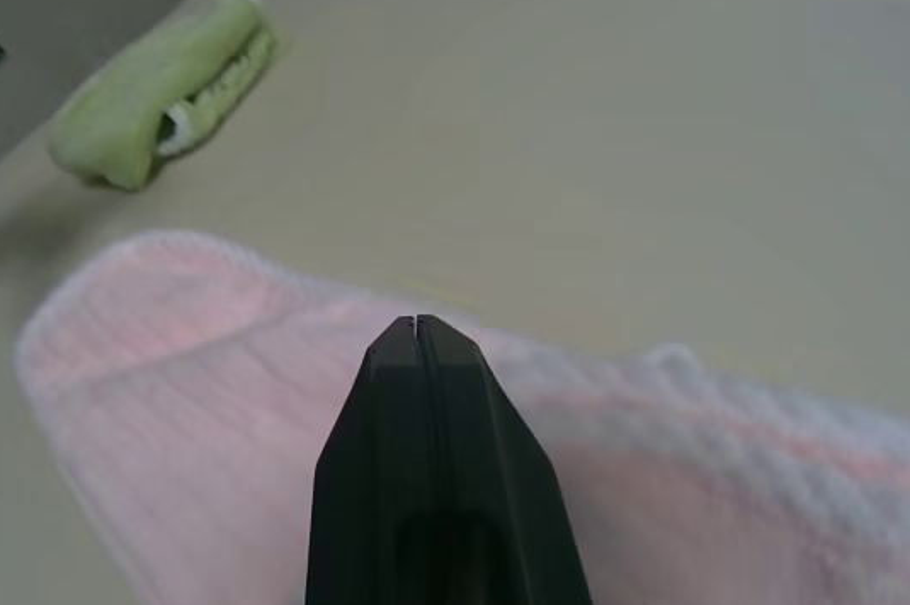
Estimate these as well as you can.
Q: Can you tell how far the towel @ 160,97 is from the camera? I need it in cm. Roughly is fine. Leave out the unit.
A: 37
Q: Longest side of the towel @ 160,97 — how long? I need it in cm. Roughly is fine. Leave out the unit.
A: 15
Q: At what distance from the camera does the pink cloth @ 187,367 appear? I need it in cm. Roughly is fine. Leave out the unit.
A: 25
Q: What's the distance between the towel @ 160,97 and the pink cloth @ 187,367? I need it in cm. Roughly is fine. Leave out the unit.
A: 19
